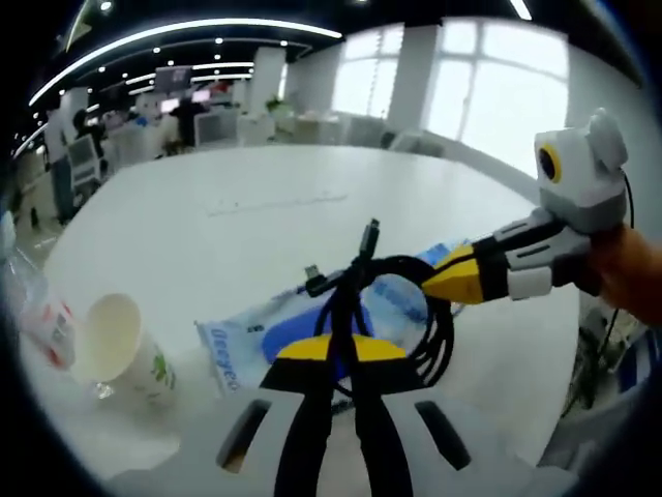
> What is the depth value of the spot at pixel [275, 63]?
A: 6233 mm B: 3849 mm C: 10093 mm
B
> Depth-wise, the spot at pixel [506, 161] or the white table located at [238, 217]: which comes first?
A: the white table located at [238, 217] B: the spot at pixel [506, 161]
A
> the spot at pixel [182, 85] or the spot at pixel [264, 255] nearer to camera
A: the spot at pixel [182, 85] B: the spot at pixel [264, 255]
B
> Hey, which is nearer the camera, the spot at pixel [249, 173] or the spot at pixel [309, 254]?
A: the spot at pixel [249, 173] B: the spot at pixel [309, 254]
B
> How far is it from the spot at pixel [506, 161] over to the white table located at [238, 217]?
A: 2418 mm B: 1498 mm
A
